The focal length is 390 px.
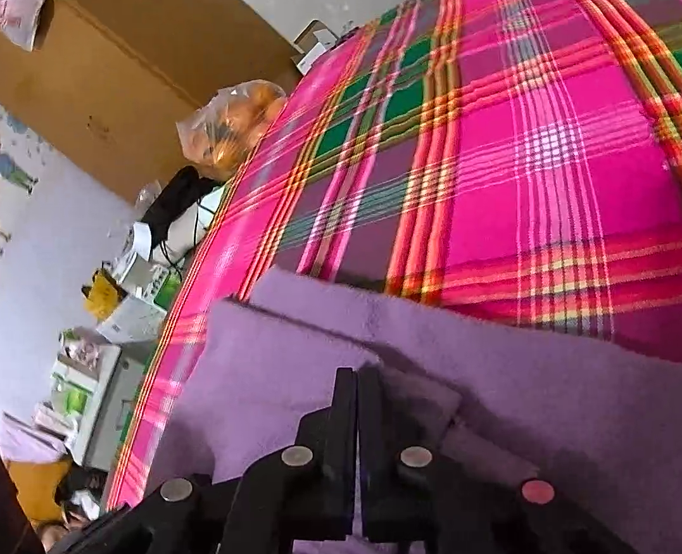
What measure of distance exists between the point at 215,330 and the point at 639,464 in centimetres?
20.8

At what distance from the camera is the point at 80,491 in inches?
34.49

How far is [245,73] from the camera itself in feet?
3.79

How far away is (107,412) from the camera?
3.246 ft

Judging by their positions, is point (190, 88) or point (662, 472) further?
point (190, 88)

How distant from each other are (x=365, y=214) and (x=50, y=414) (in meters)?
1.41

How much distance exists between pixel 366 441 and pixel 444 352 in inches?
1.72

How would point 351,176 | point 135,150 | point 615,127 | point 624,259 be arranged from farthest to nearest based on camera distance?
point 135,150 → point 351,176 → point 615,127 → point 624,259

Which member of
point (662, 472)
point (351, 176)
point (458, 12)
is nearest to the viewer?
point (662, 472)

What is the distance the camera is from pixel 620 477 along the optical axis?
0.211 ft

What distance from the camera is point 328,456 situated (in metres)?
0.08

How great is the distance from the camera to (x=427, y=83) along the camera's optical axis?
9.79 inches

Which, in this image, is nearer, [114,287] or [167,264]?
[167,264]

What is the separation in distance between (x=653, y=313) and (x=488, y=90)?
0.532ft

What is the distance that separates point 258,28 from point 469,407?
60.23 inches

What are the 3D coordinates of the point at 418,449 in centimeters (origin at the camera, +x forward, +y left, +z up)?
(7.9, -1.7, -3.8)

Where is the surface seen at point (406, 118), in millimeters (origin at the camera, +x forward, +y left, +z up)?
(241, -43, 106)

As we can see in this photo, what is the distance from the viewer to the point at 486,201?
0.15 m

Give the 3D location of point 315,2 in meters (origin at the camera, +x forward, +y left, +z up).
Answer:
(1.160, 0.106, 0.999)

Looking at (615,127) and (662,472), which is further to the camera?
(615,127)

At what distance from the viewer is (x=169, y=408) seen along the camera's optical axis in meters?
0.27

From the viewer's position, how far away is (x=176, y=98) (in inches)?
38.55

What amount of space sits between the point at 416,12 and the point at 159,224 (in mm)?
775
